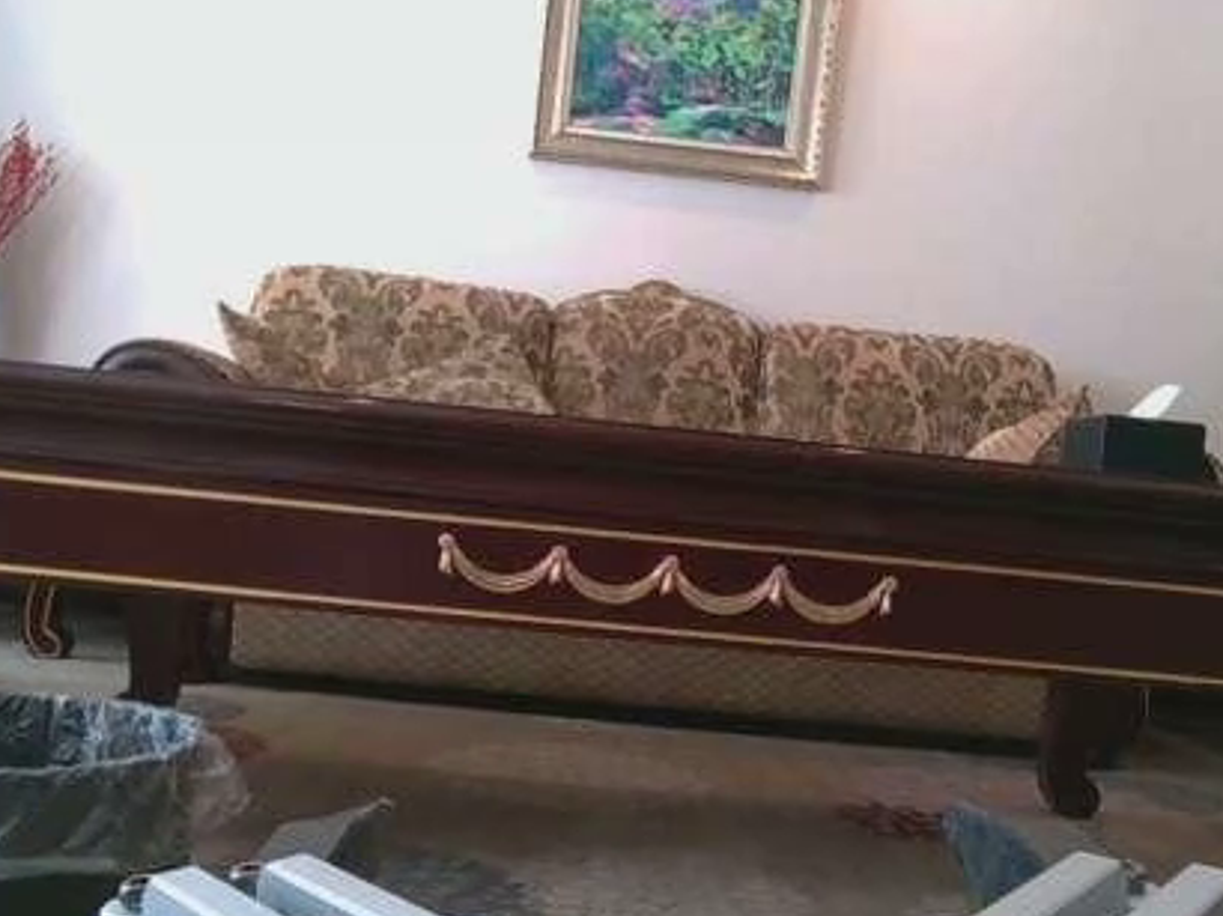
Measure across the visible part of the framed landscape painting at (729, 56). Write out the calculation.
True span ≈ 79.2 cm
Edge pixels: (546, 35), (837, 69)
Apparent span = √((837 − 546)² + (69 − 35)²) = 293 px
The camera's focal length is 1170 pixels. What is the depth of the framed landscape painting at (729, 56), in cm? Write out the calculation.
Depth = focal length × true span / apparent span = 1170 × 79.2 / 293 = 316.3 cm
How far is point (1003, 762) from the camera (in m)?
2.303
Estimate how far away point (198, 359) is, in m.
2.226
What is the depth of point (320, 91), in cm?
313.6
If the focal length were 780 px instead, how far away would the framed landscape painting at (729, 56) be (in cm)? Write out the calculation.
Depth = focal length × true span / apparent span = 780 × 79.2 / 293 = 210.8 cm
